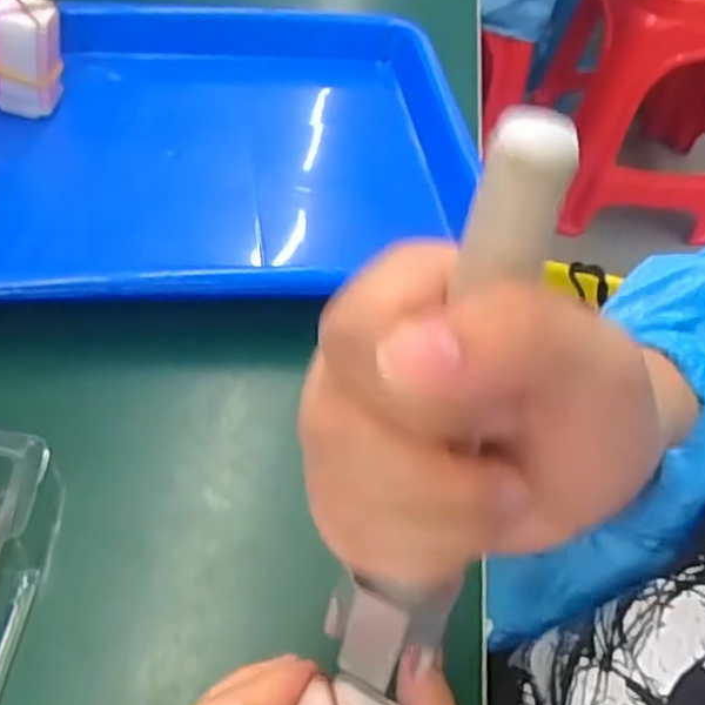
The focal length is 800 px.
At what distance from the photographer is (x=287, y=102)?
50.4 cm

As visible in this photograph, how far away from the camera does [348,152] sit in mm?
467

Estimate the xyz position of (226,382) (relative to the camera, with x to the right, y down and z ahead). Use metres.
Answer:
(-0.057, 0.013, 0.355)

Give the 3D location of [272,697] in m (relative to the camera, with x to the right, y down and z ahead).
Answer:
(-0.023, 0.094, 0.220)

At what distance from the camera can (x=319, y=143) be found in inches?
18.35

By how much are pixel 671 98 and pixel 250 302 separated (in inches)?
65.09

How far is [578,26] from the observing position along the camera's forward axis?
159.1 centimetres

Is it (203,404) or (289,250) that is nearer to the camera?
(203,404)

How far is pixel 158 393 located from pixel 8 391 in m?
0.06

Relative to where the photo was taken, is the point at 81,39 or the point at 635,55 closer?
the point at 81,39

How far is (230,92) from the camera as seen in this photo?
498 mm

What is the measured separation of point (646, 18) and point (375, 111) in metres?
0.97

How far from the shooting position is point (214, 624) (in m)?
0.29

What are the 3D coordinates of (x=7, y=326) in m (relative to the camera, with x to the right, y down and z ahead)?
(-0.159, -0.012, 0.353)

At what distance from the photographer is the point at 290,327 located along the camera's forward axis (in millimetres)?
378

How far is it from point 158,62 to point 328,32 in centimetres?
11.2

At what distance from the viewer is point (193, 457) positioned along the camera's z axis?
330 mm

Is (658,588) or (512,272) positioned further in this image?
(658,588)

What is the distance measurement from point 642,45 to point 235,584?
4.135ft

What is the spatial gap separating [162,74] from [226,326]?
0.21 m

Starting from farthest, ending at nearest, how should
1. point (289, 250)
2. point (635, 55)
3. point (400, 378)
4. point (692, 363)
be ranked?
1. point (635, 55)
2. point (289, 250)
3. point (692, 363)
4. point (400, 378)

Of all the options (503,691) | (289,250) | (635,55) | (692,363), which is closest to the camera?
(692,363)

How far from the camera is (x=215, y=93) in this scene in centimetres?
49.7
